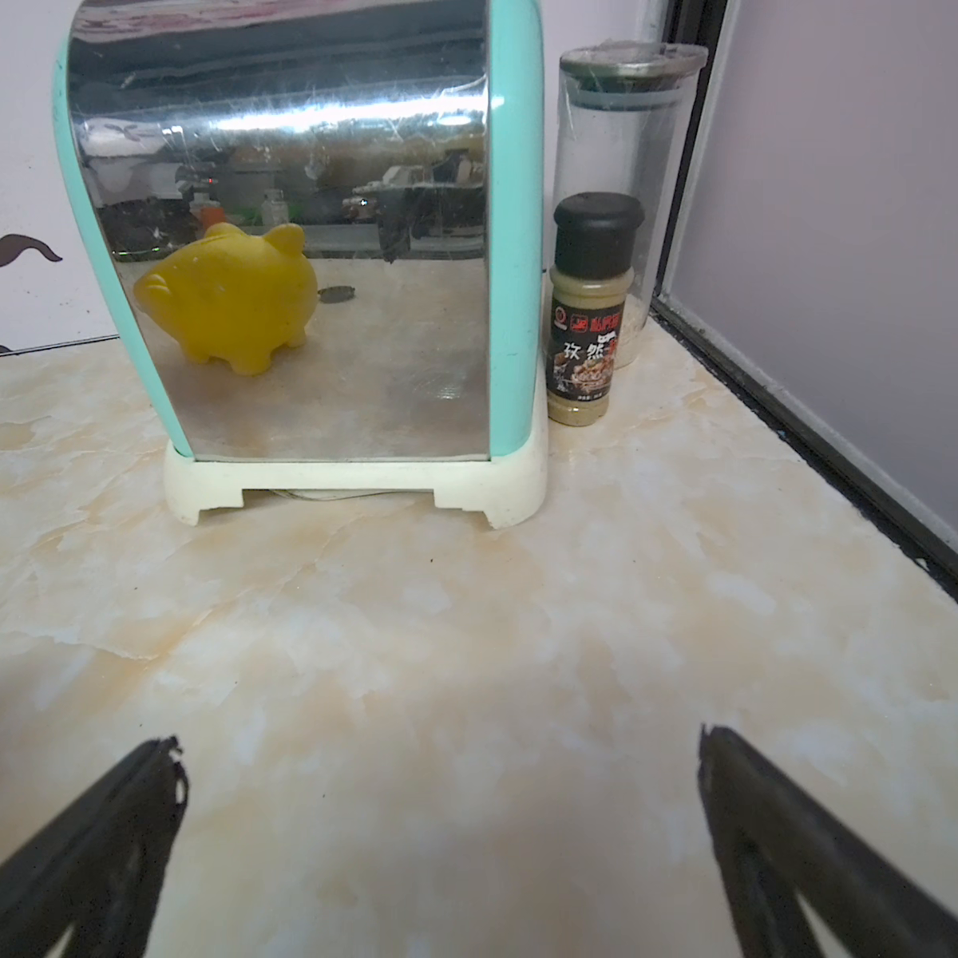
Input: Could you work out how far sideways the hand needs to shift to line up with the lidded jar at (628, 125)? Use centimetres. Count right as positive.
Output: 9.1
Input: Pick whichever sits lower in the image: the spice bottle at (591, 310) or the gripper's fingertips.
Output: the gripper's fingertips
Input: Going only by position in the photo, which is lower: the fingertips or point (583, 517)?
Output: the fingertips
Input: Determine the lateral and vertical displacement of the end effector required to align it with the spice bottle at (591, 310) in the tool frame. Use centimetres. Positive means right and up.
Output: [7.5, 3.1]
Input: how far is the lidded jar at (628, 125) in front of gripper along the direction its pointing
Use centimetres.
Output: 23.9
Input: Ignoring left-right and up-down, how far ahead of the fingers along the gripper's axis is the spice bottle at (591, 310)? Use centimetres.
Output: 20.9
